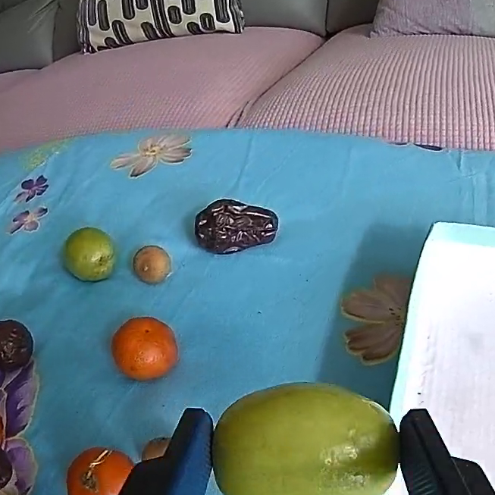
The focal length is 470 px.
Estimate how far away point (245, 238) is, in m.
0.307
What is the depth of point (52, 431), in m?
0.222
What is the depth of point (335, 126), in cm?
47.4
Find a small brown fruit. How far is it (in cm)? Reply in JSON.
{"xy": [150, 263], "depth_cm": 29.3}
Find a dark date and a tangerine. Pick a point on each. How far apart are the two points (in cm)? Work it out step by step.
Dark date: at (226, 226), depth ≈ 29.8 cm
Tangerine: at (142, 346), depth ≈ 23.2 cm
Offset in the image plane ≈ 8.0 cm
Depth offset = 29.8 - 23.2 = 6.6 cm
Total distance = √(offset in the image plane² + depth offset²) = √(8.0² + 6.6²) = 10.4 cm
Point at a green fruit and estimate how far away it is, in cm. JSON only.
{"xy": [305, 451], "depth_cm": 10.7}
